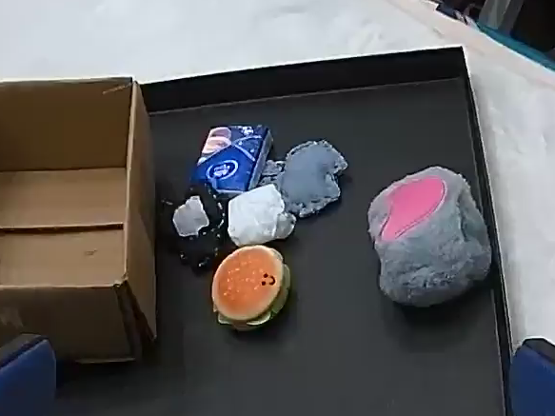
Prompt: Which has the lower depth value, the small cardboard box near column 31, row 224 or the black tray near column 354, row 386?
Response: black tray

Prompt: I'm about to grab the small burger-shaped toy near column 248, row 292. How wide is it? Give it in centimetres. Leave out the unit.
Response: 4.8

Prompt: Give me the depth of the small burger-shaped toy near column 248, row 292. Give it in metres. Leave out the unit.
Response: 0.427

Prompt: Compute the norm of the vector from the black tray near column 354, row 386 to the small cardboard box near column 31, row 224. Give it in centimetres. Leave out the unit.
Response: 26.6

